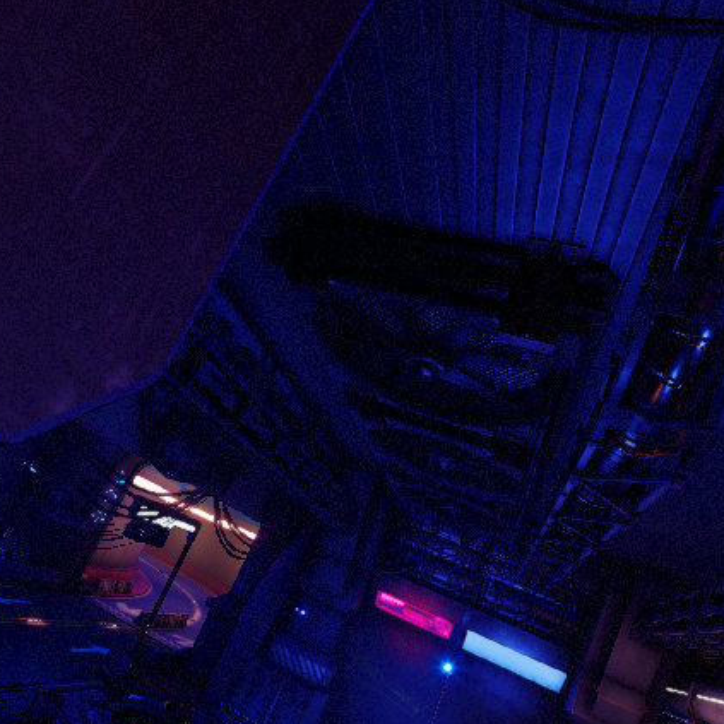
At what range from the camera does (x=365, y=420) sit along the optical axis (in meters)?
14.5

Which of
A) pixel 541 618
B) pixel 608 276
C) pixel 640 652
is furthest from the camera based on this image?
pixel 541 618

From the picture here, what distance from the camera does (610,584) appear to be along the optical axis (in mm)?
22528

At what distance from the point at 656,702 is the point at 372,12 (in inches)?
1014

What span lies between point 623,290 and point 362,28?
4.96m

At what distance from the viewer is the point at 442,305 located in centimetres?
806

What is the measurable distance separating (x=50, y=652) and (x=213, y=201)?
25.8 meters

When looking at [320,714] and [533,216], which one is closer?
[533,216]

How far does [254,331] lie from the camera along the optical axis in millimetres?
15590

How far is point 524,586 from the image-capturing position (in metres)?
25.4

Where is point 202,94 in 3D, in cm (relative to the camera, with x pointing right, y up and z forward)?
(-94, 154, 327)

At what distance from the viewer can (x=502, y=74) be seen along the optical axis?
601cm

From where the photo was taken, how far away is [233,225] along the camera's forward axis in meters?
3.84

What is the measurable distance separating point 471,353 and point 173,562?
73423 mm

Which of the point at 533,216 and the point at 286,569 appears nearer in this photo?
the point at 533,216

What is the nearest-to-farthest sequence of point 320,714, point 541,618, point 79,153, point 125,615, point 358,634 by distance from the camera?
point 79,153 → point 320,714 → point 541,618 → point 358,634 → point 125,615

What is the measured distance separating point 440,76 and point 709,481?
11.1m

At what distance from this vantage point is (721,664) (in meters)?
21.8

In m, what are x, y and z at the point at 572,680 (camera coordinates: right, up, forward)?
(9.15, -13.98, 23.53)

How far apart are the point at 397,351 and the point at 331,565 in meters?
17.7

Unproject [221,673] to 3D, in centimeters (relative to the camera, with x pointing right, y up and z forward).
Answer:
(-654, -1450, 2403)

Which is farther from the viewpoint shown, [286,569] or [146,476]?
[146,476]

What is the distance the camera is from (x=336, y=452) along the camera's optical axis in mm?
24750
